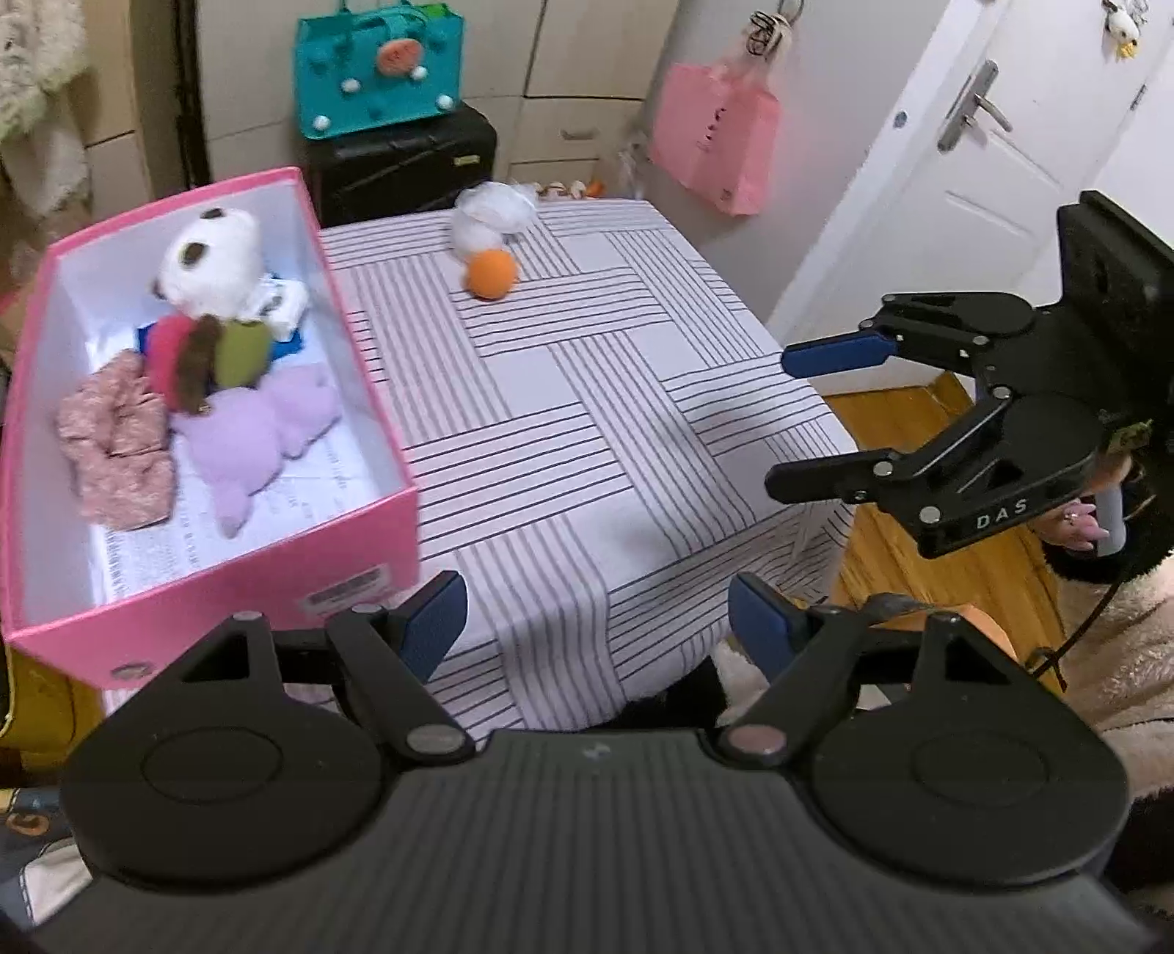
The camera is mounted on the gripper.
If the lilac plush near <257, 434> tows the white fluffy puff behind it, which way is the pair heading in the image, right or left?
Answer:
left
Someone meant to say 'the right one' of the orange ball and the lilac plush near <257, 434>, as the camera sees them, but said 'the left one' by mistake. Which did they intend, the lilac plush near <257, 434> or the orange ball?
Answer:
the orange ball
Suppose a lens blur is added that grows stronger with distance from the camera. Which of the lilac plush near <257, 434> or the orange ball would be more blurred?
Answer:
the orange ball
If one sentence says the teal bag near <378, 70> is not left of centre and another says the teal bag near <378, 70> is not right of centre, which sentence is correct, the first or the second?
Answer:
the second
